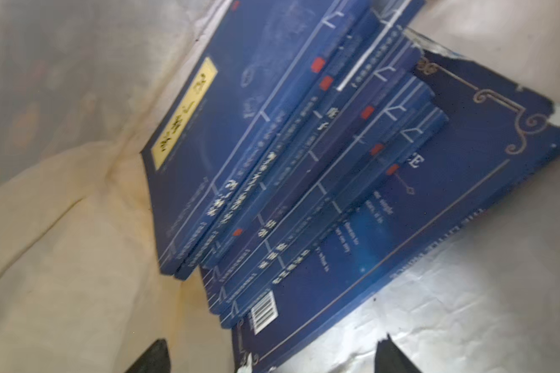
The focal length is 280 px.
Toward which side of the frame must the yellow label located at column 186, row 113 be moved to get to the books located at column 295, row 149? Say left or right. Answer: right
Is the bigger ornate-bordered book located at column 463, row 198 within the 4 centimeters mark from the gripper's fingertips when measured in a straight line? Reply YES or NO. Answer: NO
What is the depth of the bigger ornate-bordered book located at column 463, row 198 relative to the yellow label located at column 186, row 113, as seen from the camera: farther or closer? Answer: closer
